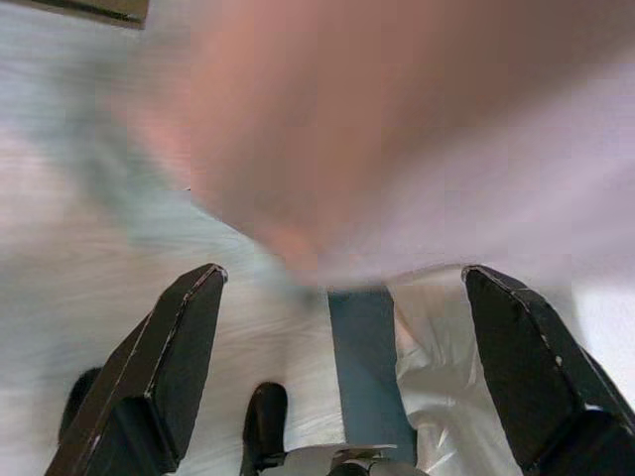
The estimated depth of the spot at (594, 437) from the camera is 6.7 centimeters.
Between the spot at (405, 336) and the spot at (594, 437), the distance is 55.0 centimeters.
In the real scene, the spot at (251, 390) and the spot at (195, 307) are separated by 65.3 centimeters, point to point.
The spot at (195, 307) lies at roughly 8.7 centimeters from the camera.
Looking at the spot at (351, 417) and the spot at (405, 336), the camera sits closer to the spot at (405, 336).
